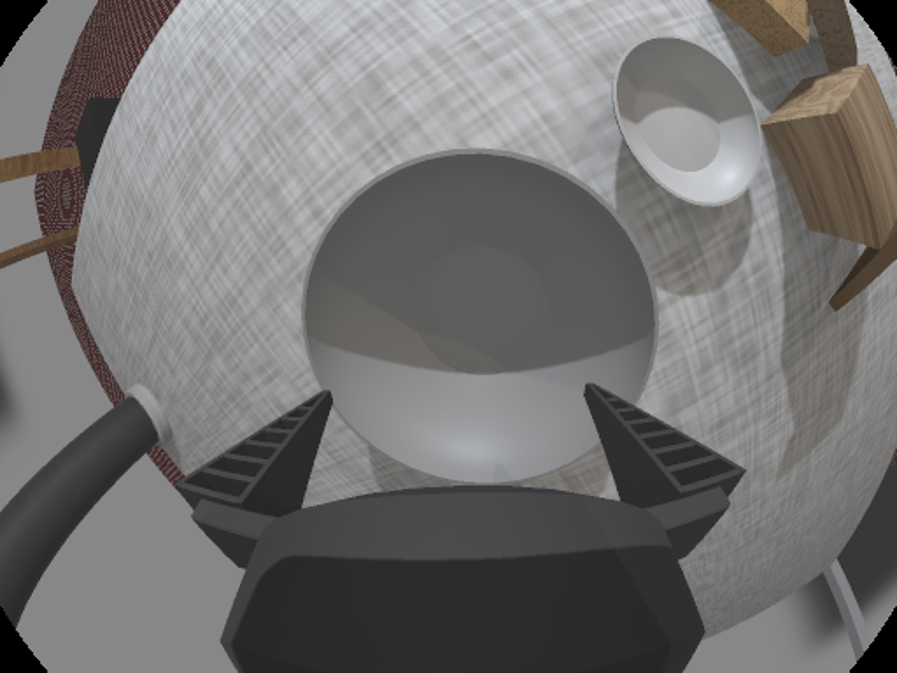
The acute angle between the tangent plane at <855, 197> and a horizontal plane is 90 deg.
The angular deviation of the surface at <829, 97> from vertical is 0 deg.
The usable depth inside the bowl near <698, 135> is 1.7 centimeters.
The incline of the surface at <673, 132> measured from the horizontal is 0 deg.
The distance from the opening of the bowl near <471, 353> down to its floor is 4.7 centimeters.
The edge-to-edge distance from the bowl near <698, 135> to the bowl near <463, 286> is 3.7 centimeters.
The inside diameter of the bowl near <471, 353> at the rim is 15.2 centimeters.
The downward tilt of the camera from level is 65 deg.
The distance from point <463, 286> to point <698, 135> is 15.4 centimeters.
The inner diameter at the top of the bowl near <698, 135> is 8.5 centimeters.
